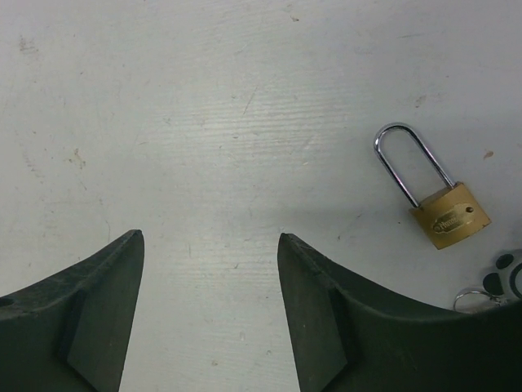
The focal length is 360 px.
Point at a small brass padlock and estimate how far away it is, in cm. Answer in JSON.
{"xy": [451, 216], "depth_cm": 19.1}
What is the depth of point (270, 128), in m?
0.226
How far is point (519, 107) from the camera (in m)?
0.183
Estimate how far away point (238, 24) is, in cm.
22.3
